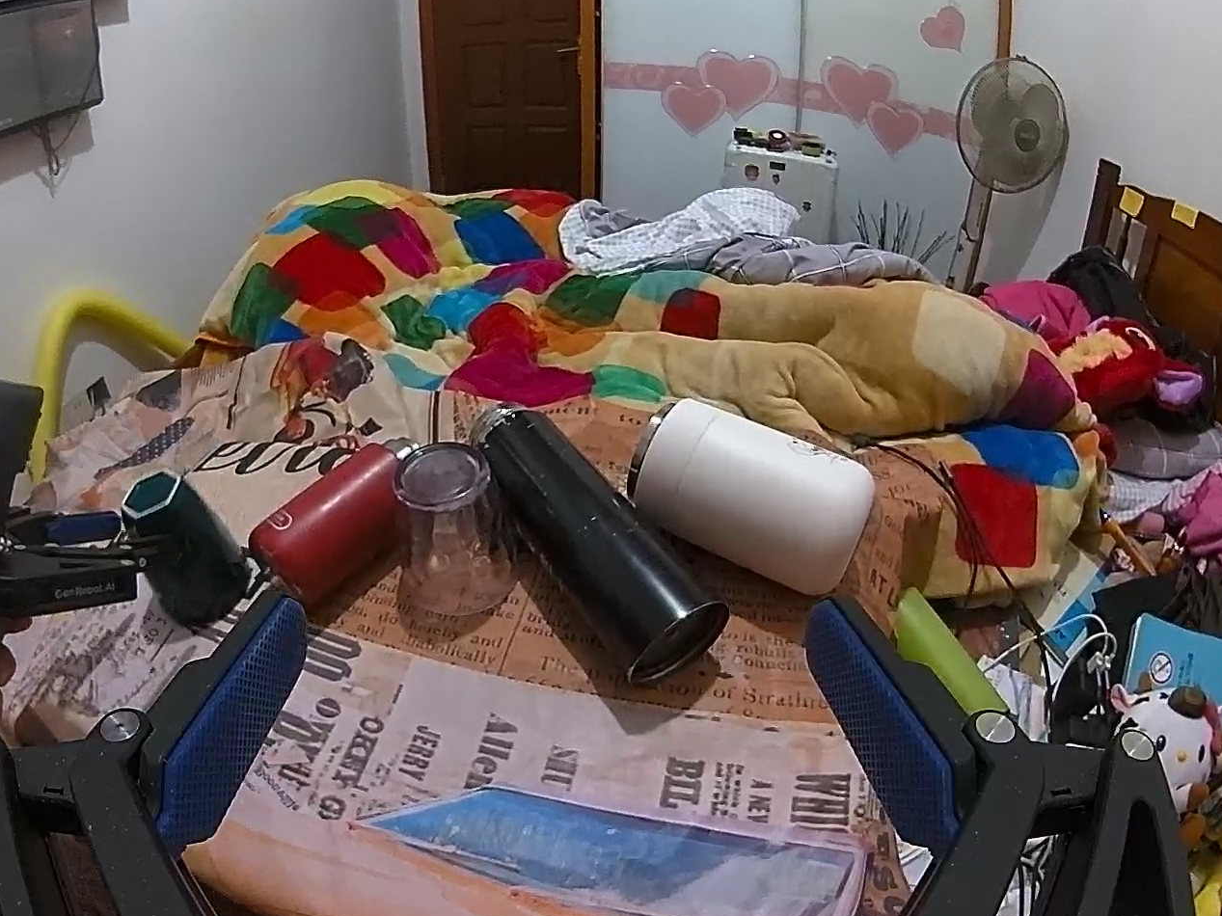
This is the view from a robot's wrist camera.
### From the viewpoint of someone standing in front of the camera but facing away from the lens, on which side, right or left, does the white bottle located at (732, 485) sit relative to the red bottle located at (340, 520)?
Right

### From the camera's view, which of right or left makes the statement 'the white bottle located at (732, 485) lies to the ___ of the red bottle located at (340, 520)' untrue?
Left

